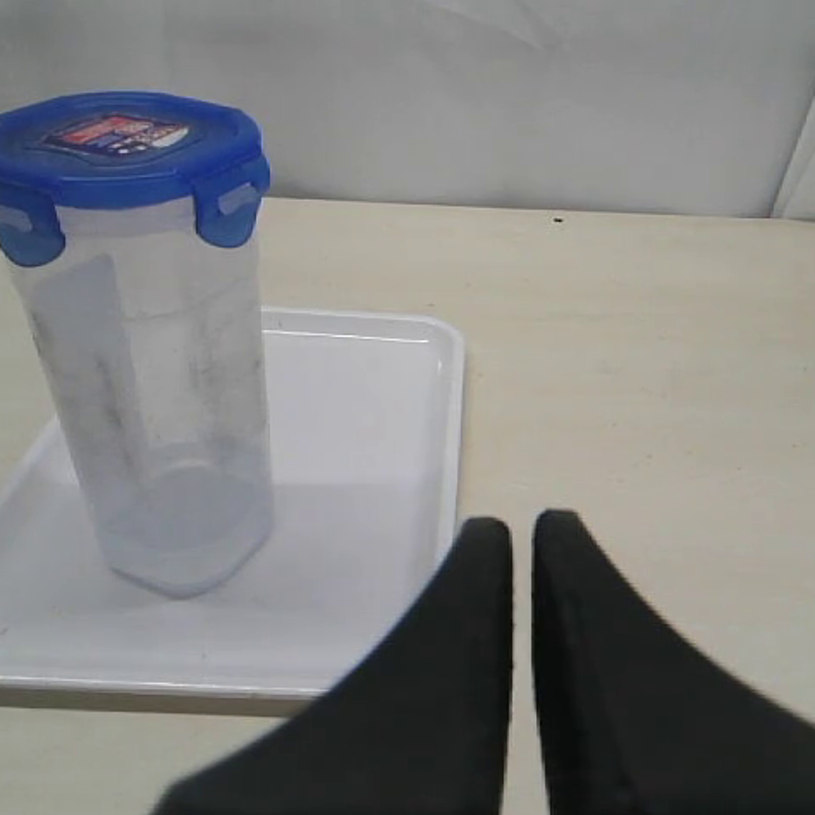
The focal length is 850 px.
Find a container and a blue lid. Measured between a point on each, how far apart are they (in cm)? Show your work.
Container: at (117, 198), depth ≈ 22.6 cm
Blue lid: at (102, 150), depth ≈ 24.1 cm
Offset across the image ≈ 2.0 cm
Depth offset = 24.1 − 22.6 = 1.5 cm
Total distance = √(offset across the image² + depth offset²) = √(2.0² + 1.5²) = 2.5 cm
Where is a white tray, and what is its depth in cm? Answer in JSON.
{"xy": [365, 387], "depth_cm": 47.9}
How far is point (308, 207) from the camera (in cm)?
67.7
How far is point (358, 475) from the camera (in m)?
0.416
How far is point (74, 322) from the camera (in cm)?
25.8
